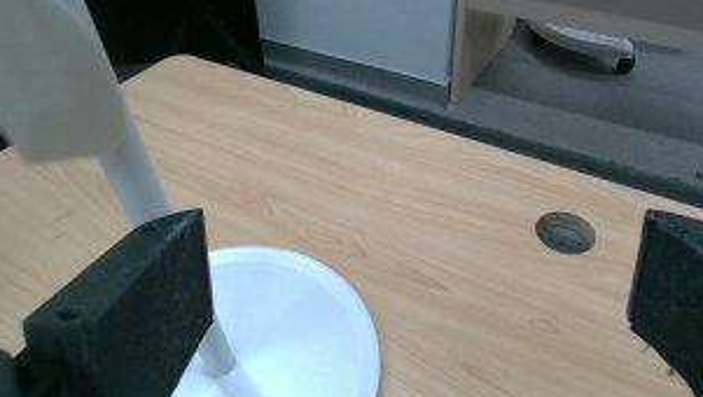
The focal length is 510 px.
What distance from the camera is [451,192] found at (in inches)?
18.30

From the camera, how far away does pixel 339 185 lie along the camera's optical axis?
18.97 inches

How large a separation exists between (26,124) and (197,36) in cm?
151.7

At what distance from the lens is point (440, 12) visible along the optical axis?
1.45 metres

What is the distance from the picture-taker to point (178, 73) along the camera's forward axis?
0.66m

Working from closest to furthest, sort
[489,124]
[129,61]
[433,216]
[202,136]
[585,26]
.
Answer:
1. [433,216]
2. [202,136]
3. [585,26]
4. [489,124]
5. [129,61]

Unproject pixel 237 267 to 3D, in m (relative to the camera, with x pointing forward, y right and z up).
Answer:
(0.402, -0.089, -0.054)

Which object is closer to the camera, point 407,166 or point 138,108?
point 407,166

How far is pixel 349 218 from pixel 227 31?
1.31 meters

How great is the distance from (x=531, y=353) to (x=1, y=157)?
0.55 metres

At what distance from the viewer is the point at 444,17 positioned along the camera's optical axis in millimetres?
1449

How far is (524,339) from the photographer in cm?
34.9

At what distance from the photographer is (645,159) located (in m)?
1.38

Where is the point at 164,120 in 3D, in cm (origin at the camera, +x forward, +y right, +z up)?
(58.3, -21.0, 8.8)

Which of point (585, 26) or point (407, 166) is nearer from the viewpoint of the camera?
point (407, 166)

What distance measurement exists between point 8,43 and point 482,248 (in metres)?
0.34

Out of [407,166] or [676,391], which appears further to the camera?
[407,166]

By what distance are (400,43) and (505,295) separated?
1.33 meters

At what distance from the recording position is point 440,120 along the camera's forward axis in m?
1.59

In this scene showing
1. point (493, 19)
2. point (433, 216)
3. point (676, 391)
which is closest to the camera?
point (676, 391)

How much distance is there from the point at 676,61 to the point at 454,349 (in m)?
1.88

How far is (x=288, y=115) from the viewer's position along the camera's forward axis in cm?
57.4

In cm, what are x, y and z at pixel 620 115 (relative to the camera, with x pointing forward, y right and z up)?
(153.6, 83.8, 25.8)
